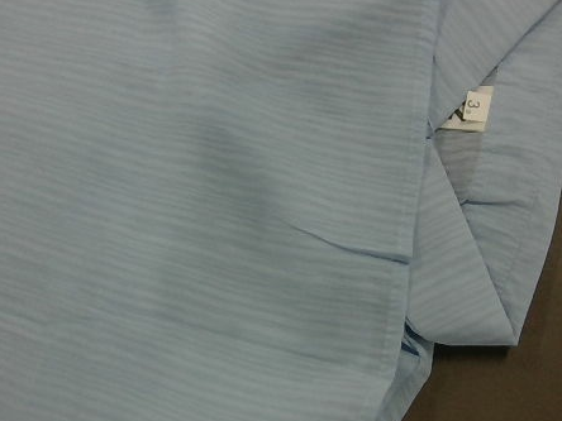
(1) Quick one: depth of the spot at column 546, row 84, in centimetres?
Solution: Roughly 28.5 centimetres
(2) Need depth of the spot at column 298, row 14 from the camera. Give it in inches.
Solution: Roughly 12.8 inches
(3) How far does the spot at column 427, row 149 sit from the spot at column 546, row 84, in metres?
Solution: Roughly 0.067 metres
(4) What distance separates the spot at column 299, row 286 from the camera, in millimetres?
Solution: Roughly 291 millimetres
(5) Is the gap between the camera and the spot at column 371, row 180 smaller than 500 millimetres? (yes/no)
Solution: Yes
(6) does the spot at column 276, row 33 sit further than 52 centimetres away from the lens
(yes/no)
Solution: No
